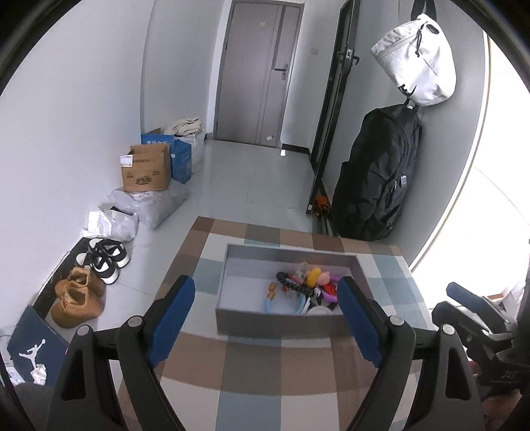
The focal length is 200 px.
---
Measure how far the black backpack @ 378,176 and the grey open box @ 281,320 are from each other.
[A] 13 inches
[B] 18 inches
[B] 18 inches
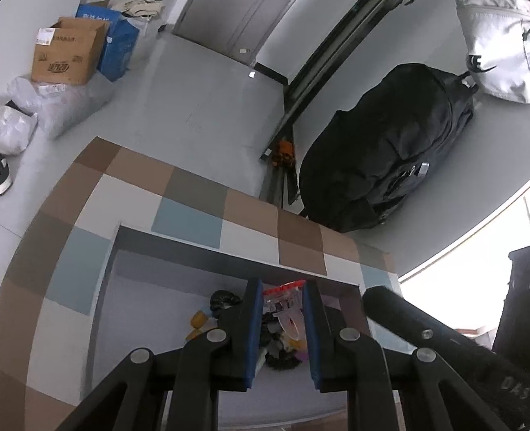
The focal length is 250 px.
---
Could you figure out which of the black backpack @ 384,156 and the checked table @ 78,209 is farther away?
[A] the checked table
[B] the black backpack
[B] the black backpack
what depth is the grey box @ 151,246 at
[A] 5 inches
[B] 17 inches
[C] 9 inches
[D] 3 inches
[A] 5 inches
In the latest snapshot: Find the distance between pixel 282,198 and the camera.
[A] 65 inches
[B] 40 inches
[B] 40 inches
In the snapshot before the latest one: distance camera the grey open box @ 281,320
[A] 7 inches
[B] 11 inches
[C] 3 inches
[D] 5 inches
[A] 7 inches
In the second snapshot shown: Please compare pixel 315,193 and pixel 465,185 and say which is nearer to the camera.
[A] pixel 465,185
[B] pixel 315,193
[A] pixel 465,185
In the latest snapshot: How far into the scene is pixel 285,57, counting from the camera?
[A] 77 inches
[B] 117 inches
[A] 77 inches
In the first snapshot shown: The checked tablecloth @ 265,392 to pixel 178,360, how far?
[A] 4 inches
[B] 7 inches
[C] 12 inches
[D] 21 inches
[A] 4 inches
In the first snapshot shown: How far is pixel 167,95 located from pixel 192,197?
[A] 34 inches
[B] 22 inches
[A] 34 inches
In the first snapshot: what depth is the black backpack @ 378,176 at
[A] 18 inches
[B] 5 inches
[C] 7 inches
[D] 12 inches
[A] 18 inches
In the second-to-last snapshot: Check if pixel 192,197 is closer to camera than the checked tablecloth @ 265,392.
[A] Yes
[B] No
[B] No
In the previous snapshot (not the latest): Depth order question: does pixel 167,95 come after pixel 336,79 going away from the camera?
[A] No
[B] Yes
[A] No
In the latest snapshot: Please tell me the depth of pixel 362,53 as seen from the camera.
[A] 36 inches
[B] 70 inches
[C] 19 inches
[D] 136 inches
[A] 36 inches
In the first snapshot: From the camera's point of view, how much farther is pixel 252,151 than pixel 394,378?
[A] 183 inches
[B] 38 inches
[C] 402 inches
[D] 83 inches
[D] 83 inches
